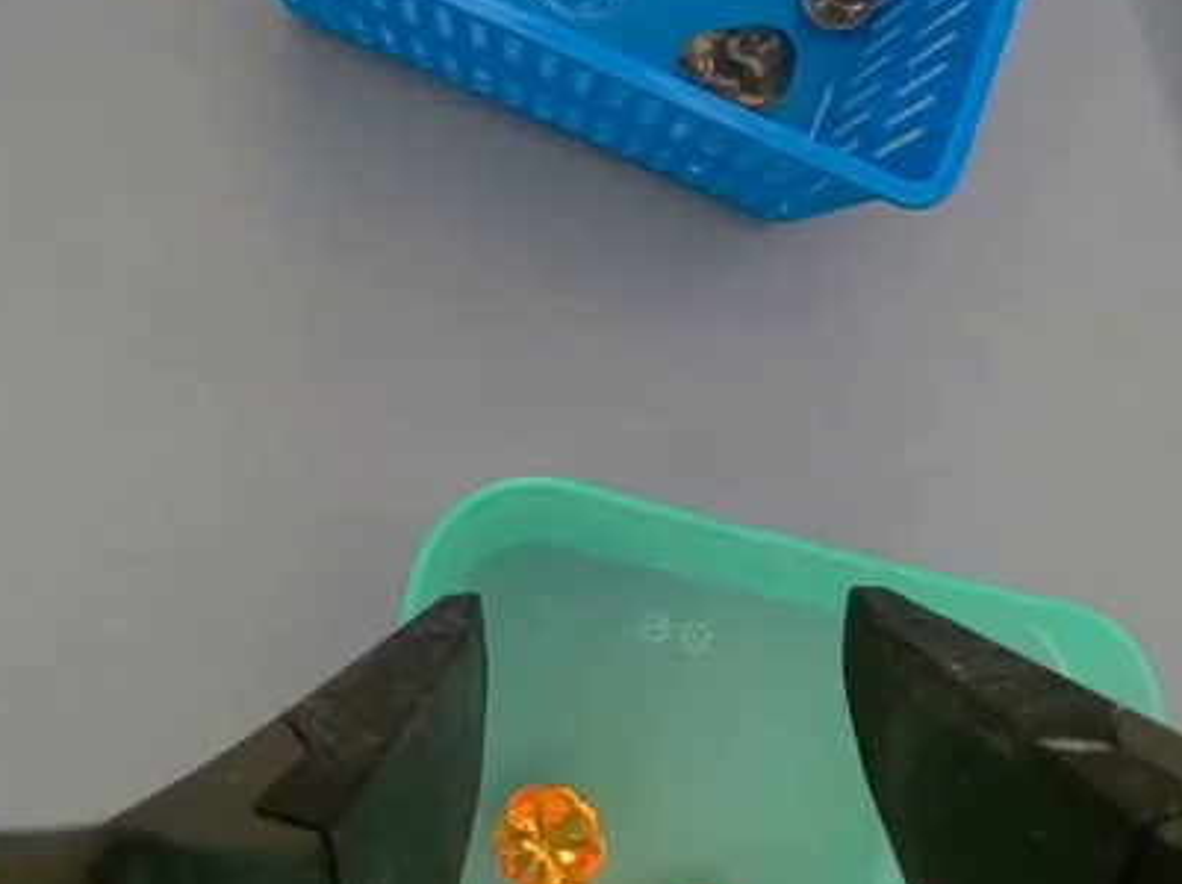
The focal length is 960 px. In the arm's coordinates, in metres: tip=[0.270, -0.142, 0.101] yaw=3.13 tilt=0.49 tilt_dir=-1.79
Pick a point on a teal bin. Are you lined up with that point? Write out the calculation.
Teal bin: at (815, 623)
Where the gripper would land: (569, 633)
Error right in the picture ≈ 0.056 m
Error up in the picture ≈ 0.002 m
Picture right, in the arm's axes = (cos(yaw), sin(yaw)) = (cos(3.13), sin(3.13)) = (-1.000, 0.012)
Picture up, in the arm's axes = (-sin(yaw), cos(yaw)) = (-0.012, -1.000)
Move = error right * picture right + error up * picture up = 0.056 * (-1.000, 0.012) + 0.002 * (-0.012, -1.000) = (-0.056, -0.001) m
Target = tip + move = (0.270, -0.142) + (-0.056, -0.001) = (0.214, -0.143) m
Length of the move = sqrt((-0.056)^2 + (-0.001)^2) = 0.056 m
Lined up (within 0.02 m)? 0.056 >= 0.02, so no
